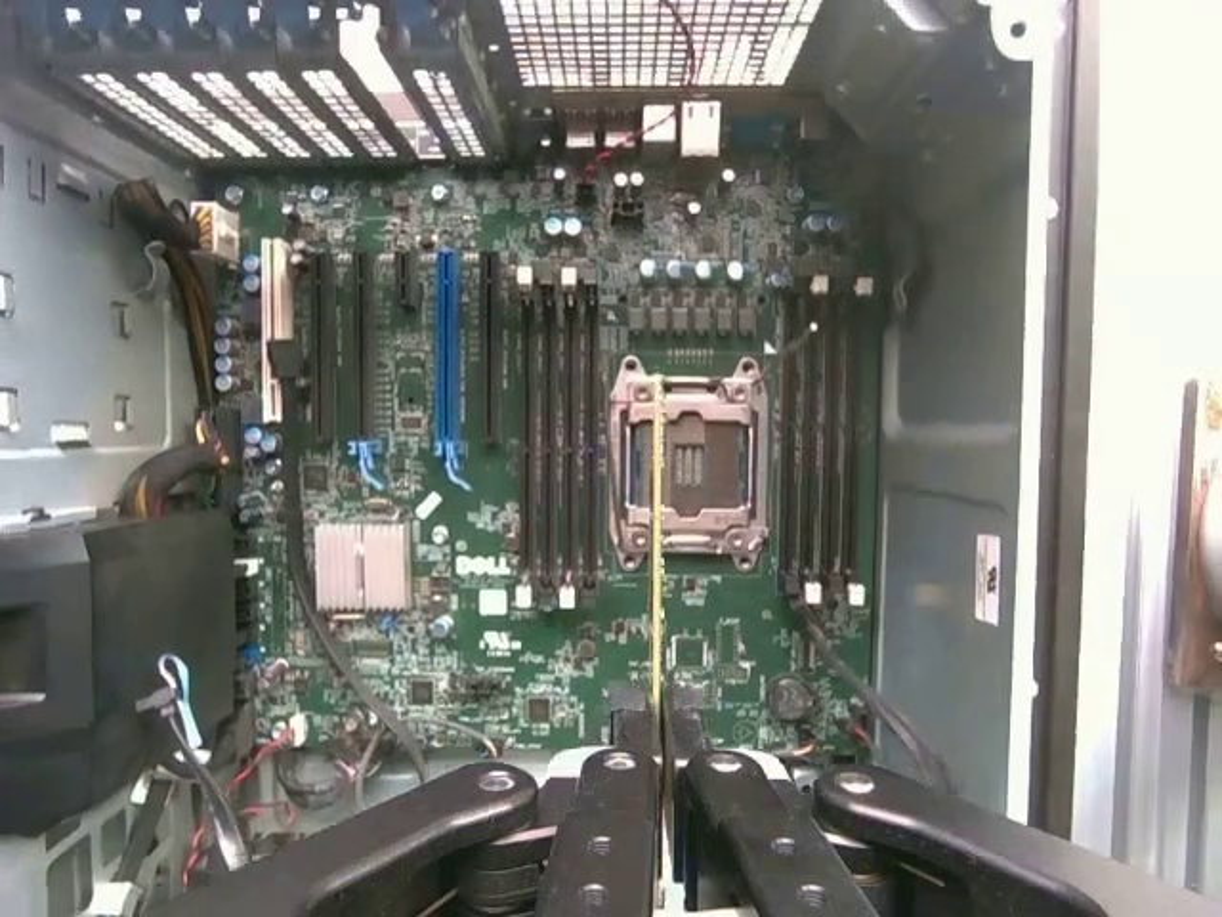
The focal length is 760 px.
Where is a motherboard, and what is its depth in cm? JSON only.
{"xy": [489, 323], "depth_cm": 35.3}
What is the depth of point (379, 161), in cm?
35.0
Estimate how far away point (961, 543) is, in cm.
27.5
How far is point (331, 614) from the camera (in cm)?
36.5
